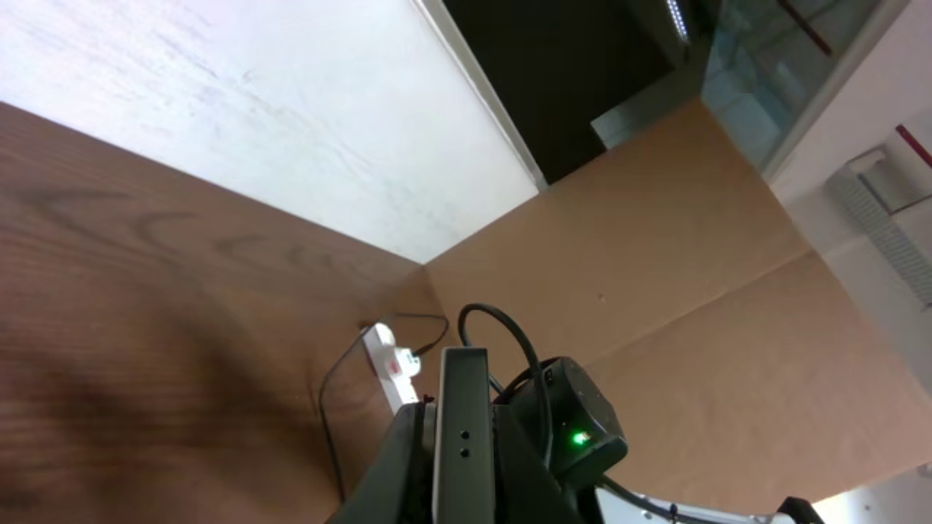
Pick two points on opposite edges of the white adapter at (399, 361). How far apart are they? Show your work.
Actual size ≈ 6.8 cm
Edge pixels: (375, 372), (414, 356)
Size in the image = √((414 − 375)² + (372 − 356)²) = 42 px
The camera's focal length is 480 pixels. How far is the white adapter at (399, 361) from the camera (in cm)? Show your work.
Distance = focal length × actual size / size in the image = 480 × 6.8 / 42 = 77.7 cm
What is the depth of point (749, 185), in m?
1.000
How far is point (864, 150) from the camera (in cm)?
256.4
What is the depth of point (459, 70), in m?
0.676
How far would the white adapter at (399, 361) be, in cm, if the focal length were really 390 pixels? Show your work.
Distance = focal length × actual size / size in the image = 390 × 6.8 / 42 = 63.1 cm
